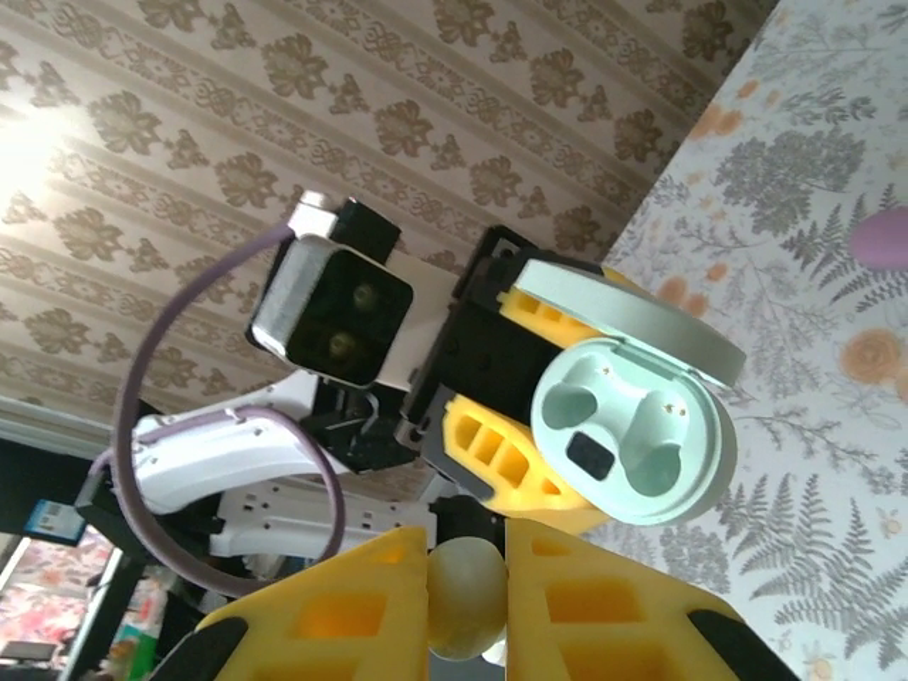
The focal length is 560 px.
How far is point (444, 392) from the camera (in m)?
0.201
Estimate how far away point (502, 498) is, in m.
0.165
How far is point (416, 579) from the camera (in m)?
0.071
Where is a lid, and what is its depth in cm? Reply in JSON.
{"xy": [619, 311], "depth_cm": 11.1}
